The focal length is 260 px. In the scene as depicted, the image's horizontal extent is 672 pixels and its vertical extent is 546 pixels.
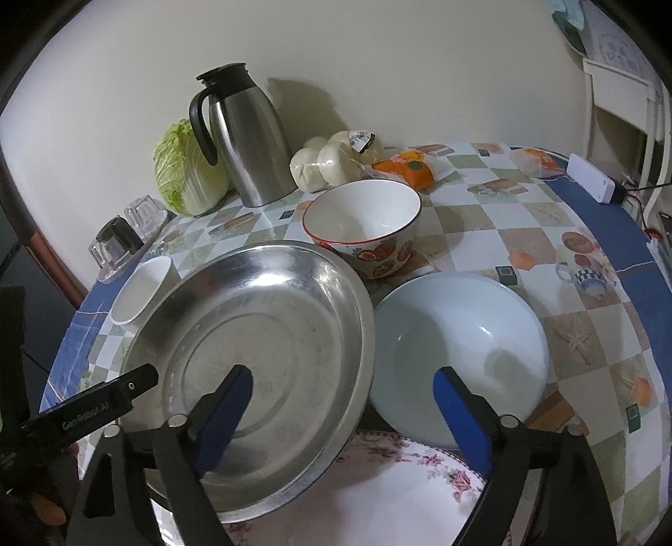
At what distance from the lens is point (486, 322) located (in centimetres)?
16.2

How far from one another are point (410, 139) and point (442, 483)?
0.559 metres

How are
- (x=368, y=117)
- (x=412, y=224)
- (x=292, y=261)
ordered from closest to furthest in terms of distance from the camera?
(x=412, y=224) < (x=292, y=261) < (x=368, y=117)

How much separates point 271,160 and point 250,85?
0.149m

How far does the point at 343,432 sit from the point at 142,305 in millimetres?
348

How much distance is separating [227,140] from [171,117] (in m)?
0.267

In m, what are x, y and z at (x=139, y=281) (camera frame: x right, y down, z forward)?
(-0.291, -0.021, 0.290)

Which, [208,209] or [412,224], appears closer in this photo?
[412,224]

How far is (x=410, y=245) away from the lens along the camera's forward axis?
0.225 metres

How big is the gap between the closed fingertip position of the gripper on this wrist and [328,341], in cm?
5.8

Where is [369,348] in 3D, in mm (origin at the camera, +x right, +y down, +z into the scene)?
(16, 29, 138)

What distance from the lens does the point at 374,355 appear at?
0.136 m

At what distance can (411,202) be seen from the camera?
23.6 cm

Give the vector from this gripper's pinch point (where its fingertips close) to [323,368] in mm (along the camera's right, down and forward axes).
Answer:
(-13, 14, 45)

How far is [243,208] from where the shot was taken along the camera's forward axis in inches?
17.94

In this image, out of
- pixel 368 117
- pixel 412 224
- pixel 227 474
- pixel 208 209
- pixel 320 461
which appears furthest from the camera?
pixel 208 209

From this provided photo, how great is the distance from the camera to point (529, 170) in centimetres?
31.2

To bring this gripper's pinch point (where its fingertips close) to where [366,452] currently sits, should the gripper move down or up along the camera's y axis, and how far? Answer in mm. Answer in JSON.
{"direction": "down", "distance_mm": 61}

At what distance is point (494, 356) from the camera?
0.500 ft

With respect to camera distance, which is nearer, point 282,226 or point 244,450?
point 244,450

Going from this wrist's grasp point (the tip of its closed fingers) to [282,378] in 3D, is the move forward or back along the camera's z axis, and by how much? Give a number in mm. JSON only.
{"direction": "forward", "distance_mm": 49}

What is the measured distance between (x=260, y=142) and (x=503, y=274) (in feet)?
1.340

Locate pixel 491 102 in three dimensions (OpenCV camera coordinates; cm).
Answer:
(31.2, -40.1, 35.1)

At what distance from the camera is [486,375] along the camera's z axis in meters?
0.151

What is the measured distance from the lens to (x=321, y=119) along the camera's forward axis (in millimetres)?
438

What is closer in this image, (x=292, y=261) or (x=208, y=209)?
(x=292, y=261)

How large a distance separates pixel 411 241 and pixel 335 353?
4.80 inches
